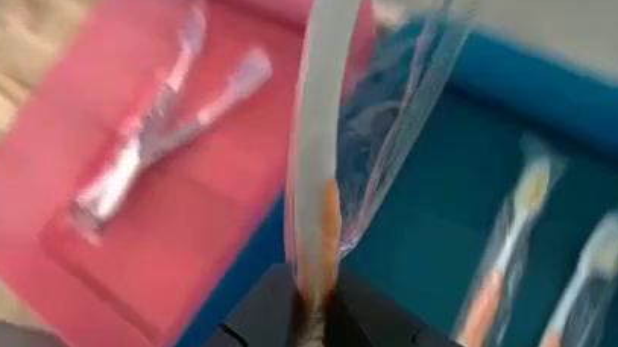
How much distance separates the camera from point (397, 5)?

Point (397, 5) appears at a camera distance of 13.7 inches.

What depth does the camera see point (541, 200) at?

As far as I can tell, point (541, 200) is 10.8 inches from the camera.

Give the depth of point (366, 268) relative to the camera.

The z-distance from the camera to point (366, 268) is 11.5 inches.

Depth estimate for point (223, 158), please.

The photo places point (223, 158) at a depth of 13.4 inches.

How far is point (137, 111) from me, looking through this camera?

The estimated depth of point (137, 111) from the camera is 14.1 inches.

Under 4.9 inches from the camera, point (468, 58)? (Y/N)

N.

